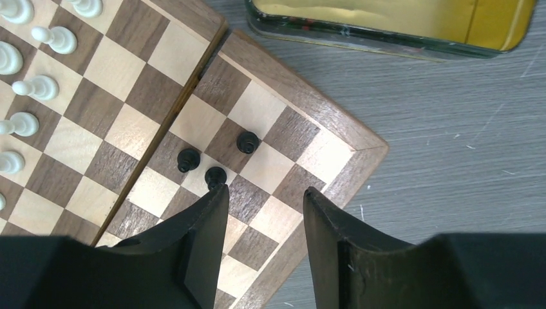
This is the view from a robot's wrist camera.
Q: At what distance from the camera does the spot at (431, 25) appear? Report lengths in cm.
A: 21.0 cm
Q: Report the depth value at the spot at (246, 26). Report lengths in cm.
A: 20.3 cm
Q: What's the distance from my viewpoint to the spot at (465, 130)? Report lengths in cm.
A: 23.8 cm
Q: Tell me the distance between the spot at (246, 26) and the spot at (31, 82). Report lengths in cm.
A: 14.1 cm
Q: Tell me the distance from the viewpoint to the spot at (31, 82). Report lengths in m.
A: 0.164 m
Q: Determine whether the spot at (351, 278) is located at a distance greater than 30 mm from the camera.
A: yes
